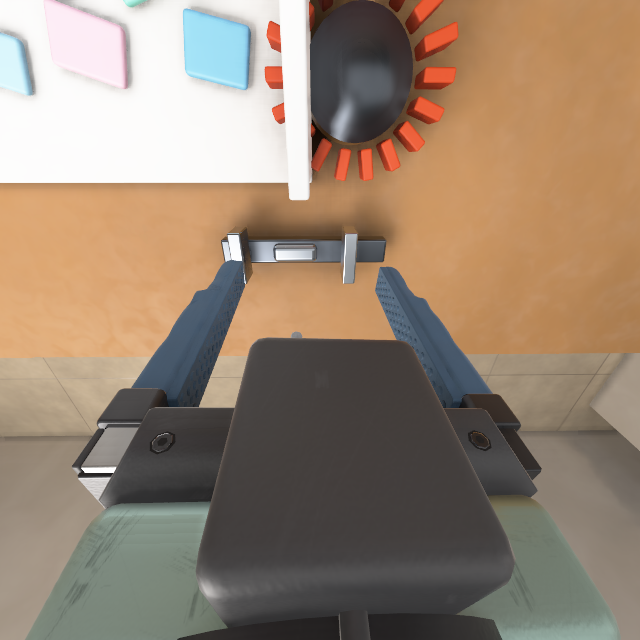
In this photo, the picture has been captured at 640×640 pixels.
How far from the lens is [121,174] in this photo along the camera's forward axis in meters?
0.292

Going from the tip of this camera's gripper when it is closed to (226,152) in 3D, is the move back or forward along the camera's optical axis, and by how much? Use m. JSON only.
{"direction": "forward", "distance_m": 0.117}

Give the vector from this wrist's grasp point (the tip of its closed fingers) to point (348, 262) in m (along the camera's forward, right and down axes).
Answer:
(0.125, 0.036, -0.035)

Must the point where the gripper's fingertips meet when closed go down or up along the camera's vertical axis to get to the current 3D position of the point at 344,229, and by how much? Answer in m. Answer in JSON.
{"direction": "up", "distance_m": 0.070}

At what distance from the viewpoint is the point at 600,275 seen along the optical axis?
367 mm

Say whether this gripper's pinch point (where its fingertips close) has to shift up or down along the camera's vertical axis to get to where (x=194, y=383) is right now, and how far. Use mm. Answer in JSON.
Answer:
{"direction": "down", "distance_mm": 47}

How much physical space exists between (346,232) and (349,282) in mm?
54

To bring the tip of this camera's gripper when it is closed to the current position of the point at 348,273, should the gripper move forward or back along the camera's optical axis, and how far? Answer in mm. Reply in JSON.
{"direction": "forward", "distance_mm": 131}

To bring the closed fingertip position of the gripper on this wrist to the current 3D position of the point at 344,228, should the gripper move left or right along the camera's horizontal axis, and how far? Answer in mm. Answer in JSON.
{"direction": "right", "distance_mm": 32}

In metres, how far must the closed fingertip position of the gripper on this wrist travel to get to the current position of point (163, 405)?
0.111

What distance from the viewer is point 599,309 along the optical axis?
1.293 feet

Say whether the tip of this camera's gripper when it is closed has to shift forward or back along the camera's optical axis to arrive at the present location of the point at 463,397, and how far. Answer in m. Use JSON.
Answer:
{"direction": "back", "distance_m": 0.084}

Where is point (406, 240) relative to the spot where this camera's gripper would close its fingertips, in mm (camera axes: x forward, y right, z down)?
(173, 113, -73)

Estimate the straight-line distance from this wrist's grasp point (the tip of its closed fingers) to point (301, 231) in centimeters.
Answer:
18.6

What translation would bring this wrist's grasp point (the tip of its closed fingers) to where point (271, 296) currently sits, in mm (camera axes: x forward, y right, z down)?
(211, -62, -6)

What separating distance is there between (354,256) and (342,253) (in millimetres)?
18

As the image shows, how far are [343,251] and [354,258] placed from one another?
0.045 feet

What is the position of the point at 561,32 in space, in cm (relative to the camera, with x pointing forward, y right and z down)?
(24.6, 21.8, -26.0)

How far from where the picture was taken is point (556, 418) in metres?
1.720

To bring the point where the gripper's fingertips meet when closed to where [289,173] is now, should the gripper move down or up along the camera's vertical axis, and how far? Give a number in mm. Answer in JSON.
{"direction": "up", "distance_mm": 63}
